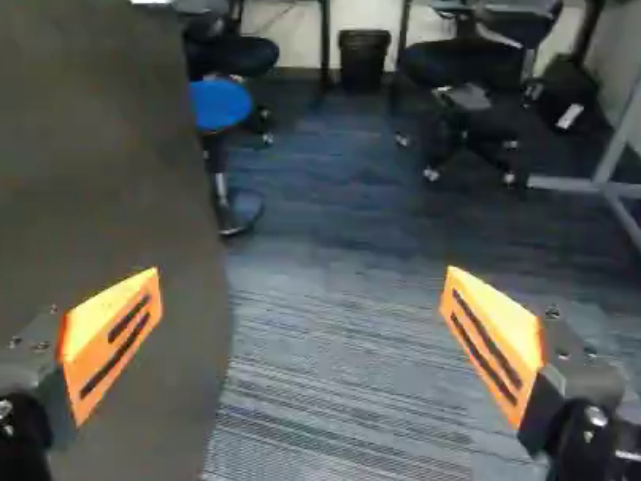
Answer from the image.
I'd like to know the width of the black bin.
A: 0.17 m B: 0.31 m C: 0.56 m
B: 0.31 m
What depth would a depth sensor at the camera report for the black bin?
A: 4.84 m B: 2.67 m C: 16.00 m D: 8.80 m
B: 2.67 m
